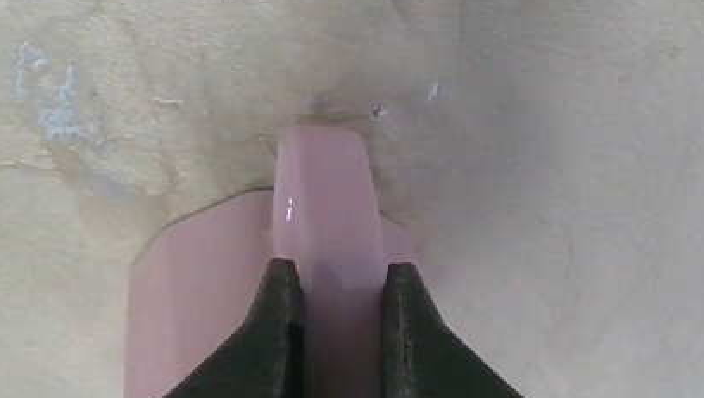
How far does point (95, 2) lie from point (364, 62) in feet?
0.188

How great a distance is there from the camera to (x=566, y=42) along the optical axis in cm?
17.1

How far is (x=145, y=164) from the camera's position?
175mm

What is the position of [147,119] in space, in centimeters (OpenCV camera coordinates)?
(-4.6, -1.8, 16.7)

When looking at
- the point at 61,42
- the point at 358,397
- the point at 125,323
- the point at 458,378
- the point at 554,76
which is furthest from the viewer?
the point at 125,323

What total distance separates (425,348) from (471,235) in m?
0.118

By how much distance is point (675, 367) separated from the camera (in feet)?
0.918

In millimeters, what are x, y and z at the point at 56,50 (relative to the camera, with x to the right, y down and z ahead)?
(-60, -30, 152)

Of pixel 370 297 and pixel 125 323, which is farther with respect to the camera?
pixel 125 323

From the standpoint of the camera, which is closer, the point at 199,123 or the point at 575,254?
the point at 199,123

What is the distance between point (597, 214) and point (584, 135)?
1.27 inches

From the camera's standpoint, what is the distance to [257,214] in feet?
0.586

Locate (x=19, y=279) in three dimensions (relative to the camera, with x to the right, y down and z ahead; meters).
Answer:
(-0.086, 0.021, 0.194)

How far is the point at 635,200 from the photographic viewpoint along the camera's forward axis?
21.3 centimetres

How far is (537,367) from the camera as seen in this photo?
26.4 centimetres

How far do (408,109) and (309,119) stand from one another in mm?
23

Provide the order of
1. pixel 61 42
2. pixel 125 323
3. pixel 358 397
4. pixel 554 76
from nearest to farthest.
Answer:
pixel 358 397, pixel 61 42, pixel 554 76, pixel 125 323

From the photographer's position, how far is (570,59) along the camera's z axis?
0.175m

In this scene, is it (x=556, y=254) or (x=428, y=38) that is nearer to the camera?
(x=428, y=38)

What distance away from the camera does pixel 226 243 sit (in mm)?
174

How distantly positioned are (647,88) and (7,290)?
6.76 inches

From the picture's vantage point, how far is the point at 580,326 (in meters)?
0.251

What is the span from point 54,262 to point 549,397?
7.21 inches
